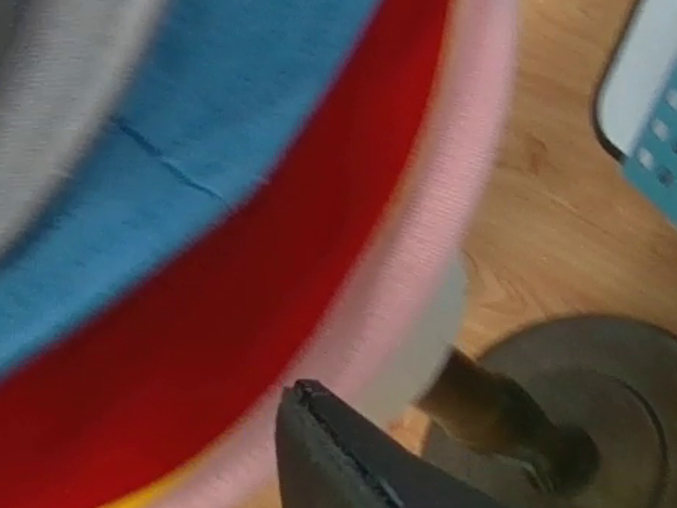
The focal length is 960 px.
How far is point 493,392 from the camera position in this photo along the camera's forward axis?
43.0 centimetres

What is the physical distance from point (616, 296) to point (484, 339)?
0.072 m

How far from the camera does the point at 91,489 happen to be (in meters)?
0.176

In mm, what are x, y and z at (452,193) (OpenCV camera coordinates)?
(21, -12, 196)

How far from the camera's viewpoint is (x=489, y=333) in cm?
56.2

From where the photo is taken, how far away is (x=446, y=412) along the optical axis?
0.414 m

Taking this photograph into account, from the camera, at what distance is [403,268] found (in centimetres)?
19.4

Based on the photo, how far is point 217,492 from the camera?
0.624ft

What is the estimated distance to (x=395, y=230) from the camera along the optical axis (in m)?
0.192

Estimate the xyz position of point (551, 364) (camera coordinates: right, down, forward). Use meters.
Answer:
(0.102, 0.056, 0.512)

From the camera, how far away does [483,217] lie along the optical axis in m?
0.601

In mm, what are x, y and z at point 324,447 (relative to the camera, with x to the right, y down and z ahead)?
(-2, 23, 115)

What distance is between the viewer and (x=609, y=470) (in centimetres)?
46.8
